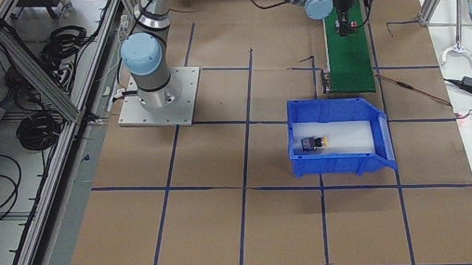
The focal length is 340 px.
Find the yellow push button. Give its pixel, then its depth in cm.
(308, 143), 107.3 cm
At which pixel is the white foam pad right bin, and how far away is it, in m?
(344, 138), 1.112 m
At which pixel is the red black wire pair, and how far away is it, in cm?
(397, 82), 125.9 cm
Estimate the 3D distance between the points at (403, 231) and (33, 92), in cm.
210.7
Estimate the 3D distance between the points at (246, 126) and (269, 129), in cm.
8.0
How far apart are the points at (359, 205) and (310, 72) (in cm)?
53.2
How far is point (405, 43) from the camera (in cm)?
135.2
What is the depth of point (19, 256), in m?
1.601
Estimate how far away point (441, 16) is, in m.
1.537
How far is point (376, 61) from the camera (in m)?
1.305
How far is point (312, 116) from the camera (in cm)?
112.6
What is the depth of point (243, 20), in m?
1.430
